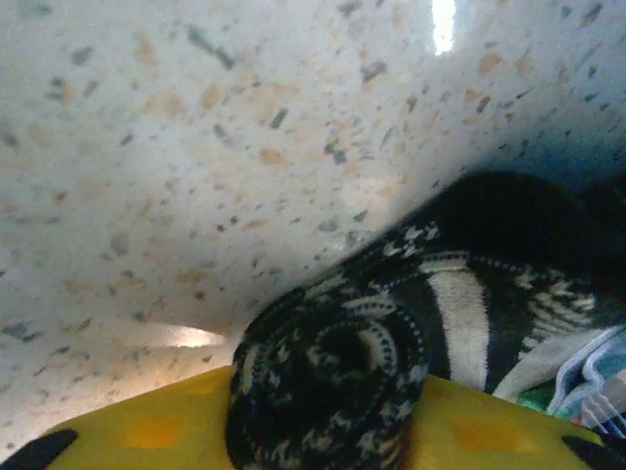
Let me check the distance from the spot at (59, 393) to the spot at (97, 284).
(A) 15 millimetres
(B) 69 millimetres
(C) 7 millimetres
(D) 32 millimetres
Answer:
D
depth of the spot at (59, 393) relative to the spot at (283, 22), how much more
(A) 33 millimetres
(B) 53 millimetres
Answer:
A
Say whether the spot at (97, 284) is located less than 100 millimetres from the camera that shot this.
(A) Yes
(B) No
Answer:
A
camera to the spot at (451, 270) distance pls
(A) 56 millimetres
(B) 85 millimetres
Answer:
B
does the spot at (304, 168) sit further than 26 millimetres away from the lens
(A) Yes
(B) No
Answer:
A
